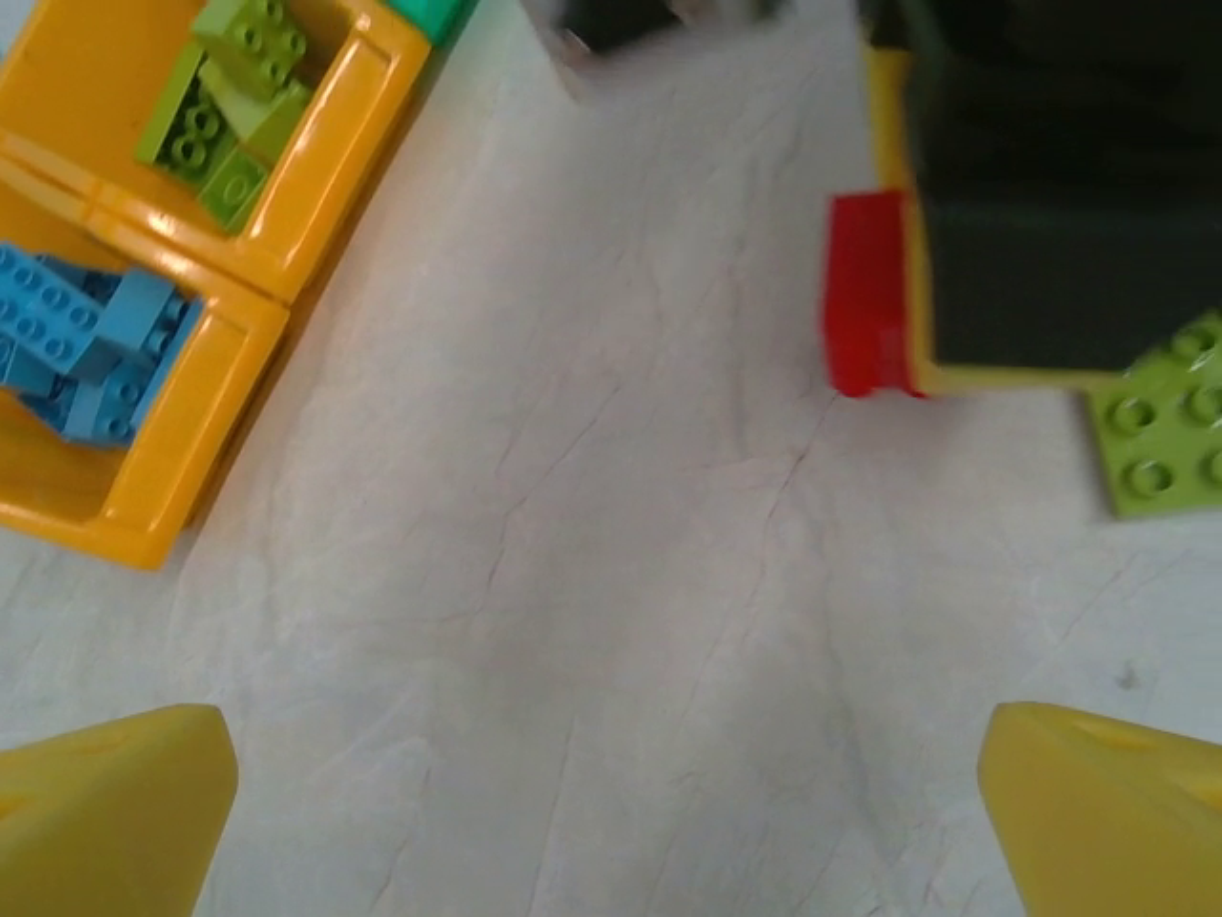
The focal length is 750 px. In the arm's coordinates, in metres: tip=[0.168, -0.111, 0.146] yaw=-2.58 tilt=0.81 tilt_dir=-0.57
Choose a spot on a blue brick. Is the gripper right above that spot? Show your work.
Blue brick: at (48, 316)
Spot straight below the gripper: (801, 696)
Gap right in the image ≈ -0.283 m
Gap up in the image ≈ 0.151 m
Image right, in the arm's axes = (cos(yaw), sin(yaw)) = (cos(-2.58), sin(-2.58)) = (-0.846, -0.533)
Image up, in the arm's axes = (-sin(yaw), cos(yaw)) = (0.533, -0.846)
Move = gap right × image right + gap up × image up = -0.283 × (-0.846, -0.533) + 0.151 × (0.533, -0.846) = (0.320, 0.023) m
Target = tip + move = (0.168, -0.111) + (0.320, 0.023) = (0.488, -0.088) m
Distance to move = √(0.320² + 0.023²) = 0.321 m
Lined up (within 0.02 m)? 0.321 ≥ 0.02, so no
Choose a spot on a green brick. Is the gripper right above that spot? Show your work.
Green brick: at (1156, 421)
Spot straight below the gripper: (801, 696)
Gap right in the image ≈ 0.093 m
Gap up in the image ≈ 0.065 m
Image right, in the arm's axes = (cos(yaw), sin(yaw)) = (cos(-2.58), sin(-2.58)) = (-0.846, -0.533)
Image up, in the arm's axes = (-sin(yaw), cos(yaw)) = (0.533, -0.846)
Move = gap right × image right + gap up × image up = 0.093 × (-0.846, -0.533) + 0.065 × (0.533, -0.846) = (-0.044, -0.105) m
Target = tip + move = (0.168, -0.111) + (-0.044, -0.105) = (0.124, -0.216) m
Distance to move = √((-0.044)² + (-0.105)²) = 0.114 m
Lined up (within 0.02 m)? 0.114 ≥ 0.02, so no
